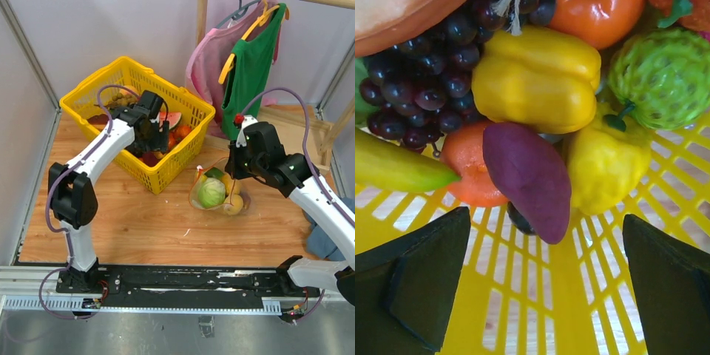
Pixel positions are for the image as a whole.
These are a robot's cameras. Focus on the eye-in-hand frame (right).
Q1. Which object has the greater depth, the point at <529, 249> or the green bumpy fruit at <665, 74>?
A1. The point at <529, 249>.

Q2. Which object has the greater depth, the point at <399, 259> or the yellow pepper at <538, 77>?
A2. The yellow pepper at <538, 77>.

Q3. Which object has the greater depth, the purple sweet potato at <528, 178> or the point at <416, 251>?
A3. The purple sweet potato at <528, 178>.

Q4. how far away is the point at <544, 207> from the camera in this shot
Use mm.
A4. 187 mm.

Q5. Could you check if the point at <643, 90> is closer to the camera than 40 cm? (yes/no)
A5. Yes.

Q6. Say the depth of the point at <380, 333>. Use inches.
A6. 2.9 in.

